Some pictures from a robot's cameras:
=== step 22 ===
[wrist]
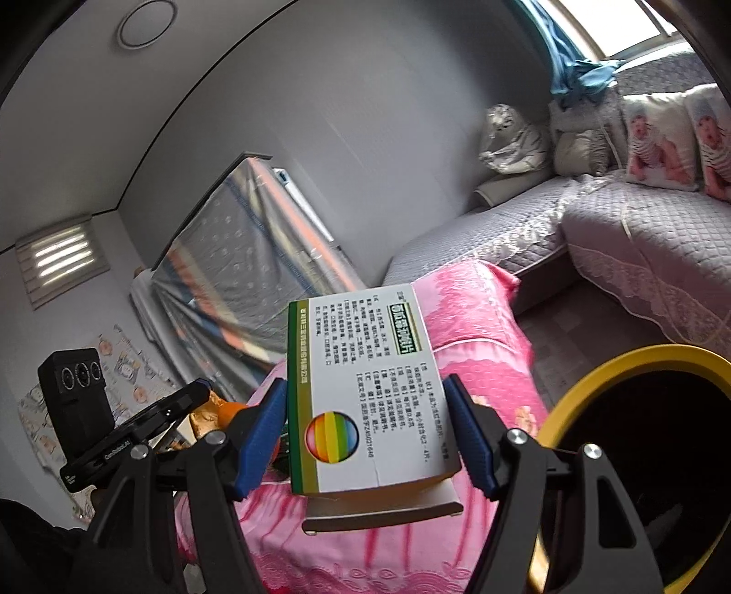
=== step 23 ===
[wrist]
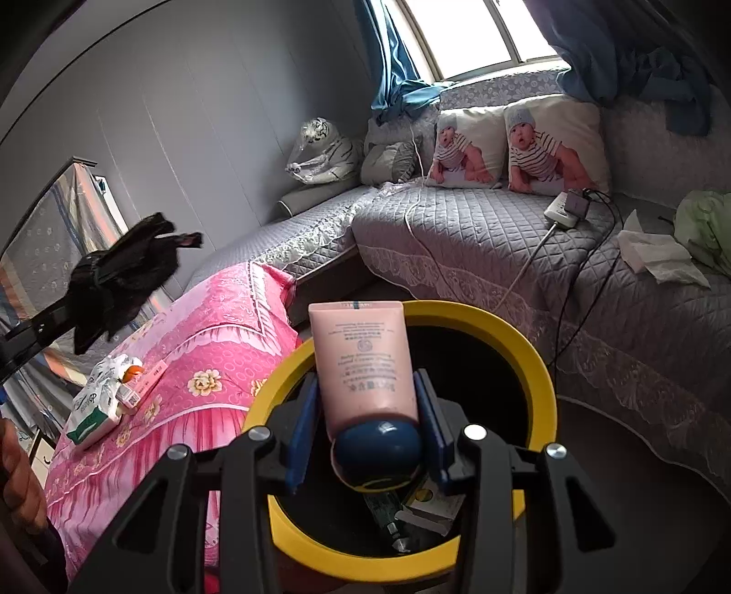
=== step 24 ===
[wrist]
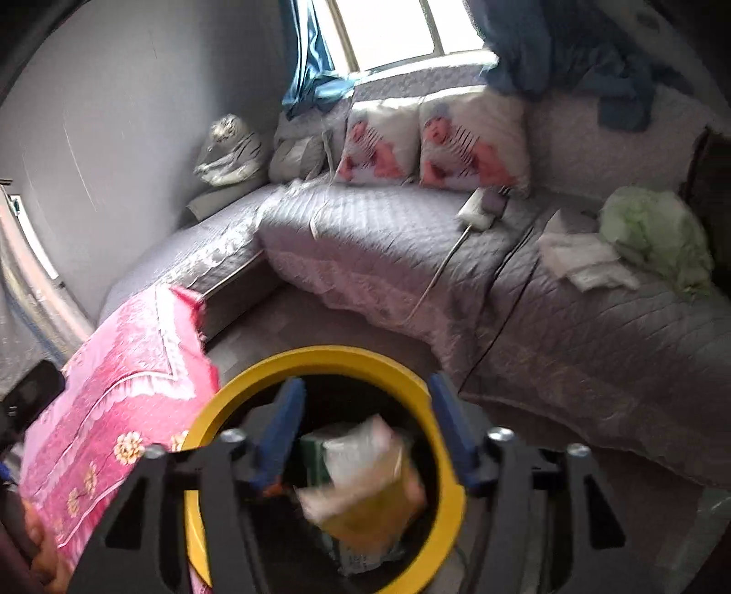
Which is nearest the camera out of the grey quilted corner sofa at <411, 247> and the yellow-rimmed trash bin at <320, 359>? The yellow-rimmed trash bin
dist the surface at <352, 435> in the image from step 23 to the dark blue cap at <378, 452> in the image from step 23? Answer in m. Approximately 0.01 m
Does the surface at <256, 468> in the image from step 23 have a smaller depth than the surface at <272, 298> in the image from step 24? Yep
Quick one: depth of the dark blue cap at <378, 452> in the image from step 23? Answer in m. Approximately 0.08 m
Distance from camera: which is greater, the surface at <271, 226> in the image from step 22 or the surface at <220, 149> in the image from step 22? The surface at <220, 149> in the image from step 22
